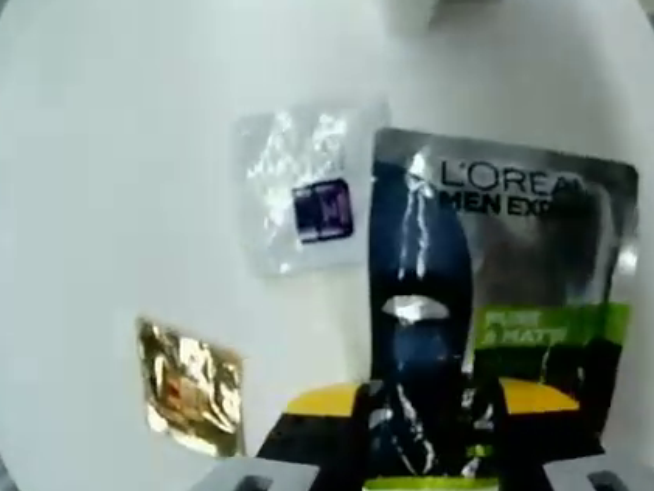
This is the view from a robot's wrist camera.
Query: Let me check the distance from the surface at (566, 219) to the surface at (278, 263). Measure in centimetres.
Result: It's about 11.7 centimetres.
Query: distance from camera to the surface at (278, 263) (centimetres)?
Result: It's 12.8 centimetres away.
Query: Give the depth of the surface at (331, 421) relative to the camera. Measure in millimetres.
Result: Estimated at 82 millimetres.
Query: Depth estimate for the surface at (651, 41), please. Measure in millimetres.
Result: 89 millimetres from the camera.
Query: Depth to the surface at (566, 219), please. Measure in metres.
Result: It's about 0.107 metres away.
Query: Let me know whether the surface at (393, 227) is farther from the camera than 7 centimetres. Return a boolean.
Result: True
